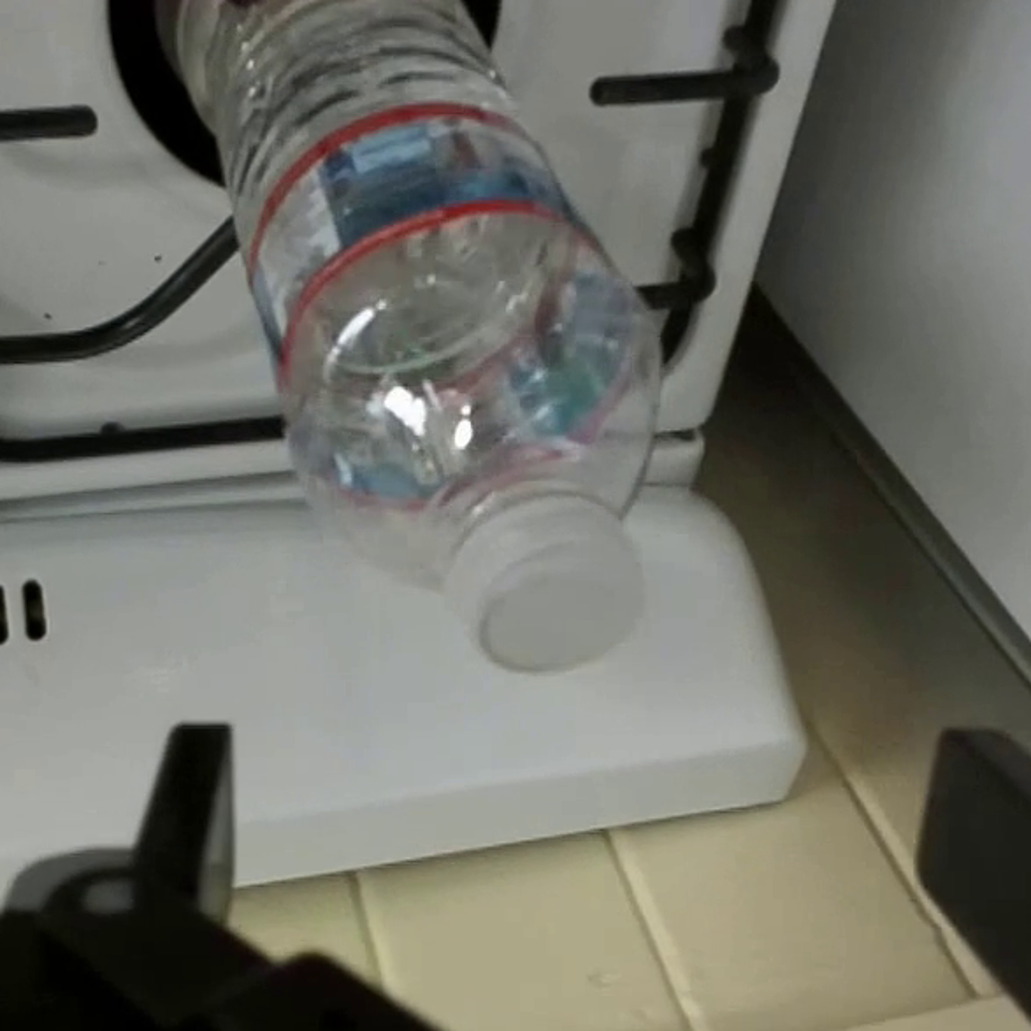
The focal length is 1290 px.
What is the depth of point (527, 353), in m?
0.209
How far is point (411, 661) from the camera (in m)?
0.386
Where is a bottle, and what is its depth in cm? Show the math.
Position in the image: (459, 331)
Edge pixels: (276, 361), (608, 259)
Apparent size = sqrt((608 - 276)**2 + (361 - 259)**2) = 347 px
True size ~ 5.9 cm
Distance = focal length * true size / apparent size = 1290 * 5.9 / 347 = 21.9 cm
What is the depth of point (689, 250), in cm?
38.5
